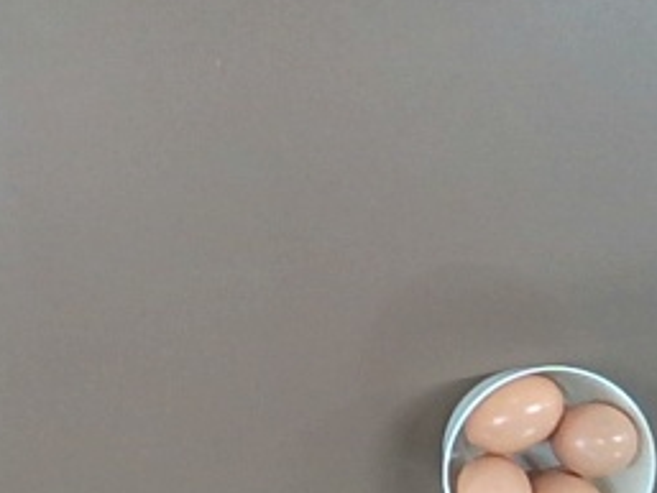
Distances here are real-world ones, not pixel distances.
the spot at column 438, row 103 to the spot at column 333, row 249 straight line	102mm
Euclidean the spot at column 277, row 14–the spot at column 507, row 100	140mm
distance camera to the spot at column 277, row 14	558mm
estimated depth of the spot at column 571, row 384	587mm
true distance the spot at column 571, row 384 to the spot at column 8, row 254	331mm
